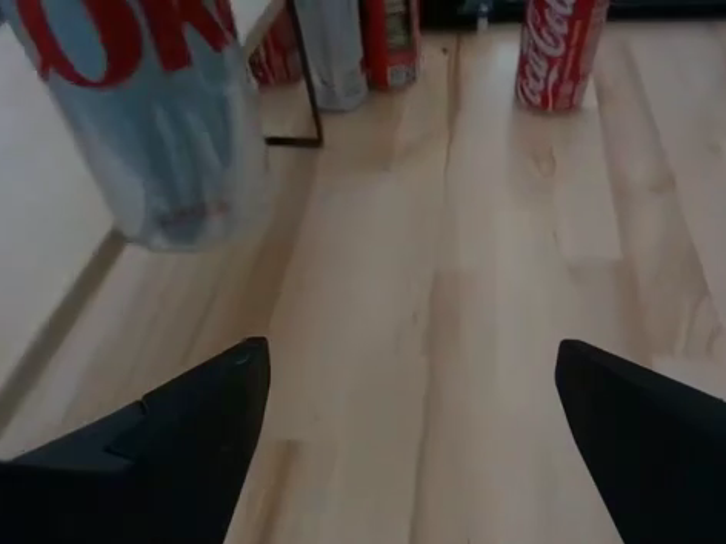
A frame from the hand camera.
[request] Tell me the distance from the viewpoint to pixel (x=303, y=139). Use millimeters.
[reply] About 474 mm.
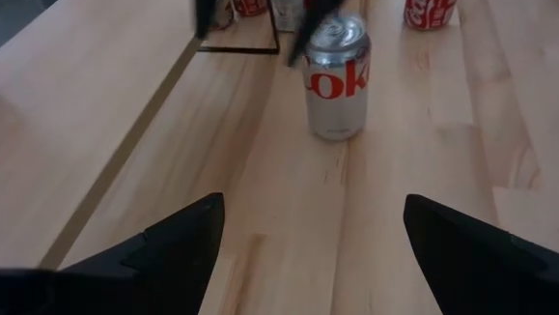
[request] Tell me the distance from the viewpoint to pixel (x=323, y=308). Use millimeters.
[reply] About 255 mm.
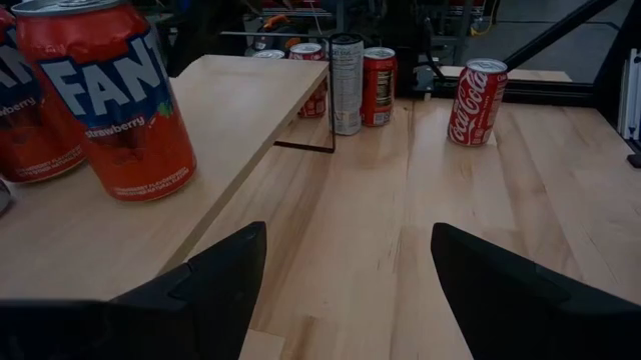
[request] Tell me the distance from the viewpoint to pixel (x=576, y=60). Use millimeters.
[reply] About 2417 mm.
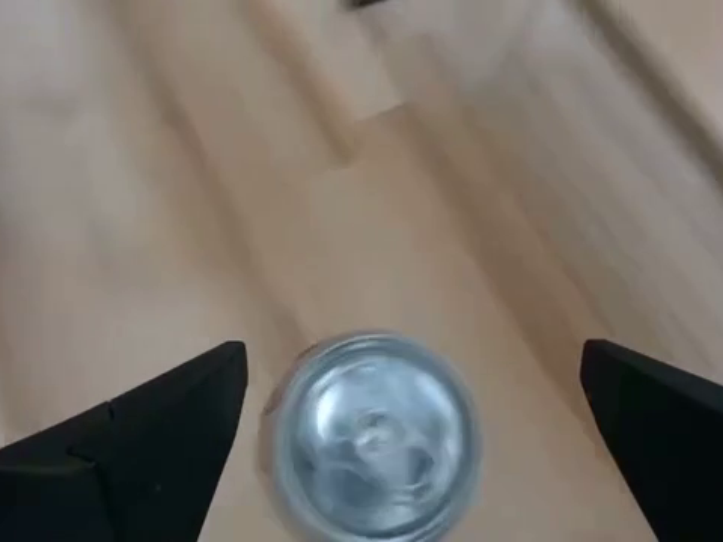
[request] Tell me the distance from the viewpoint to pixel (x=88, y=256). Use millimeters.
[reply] About 263 mm.
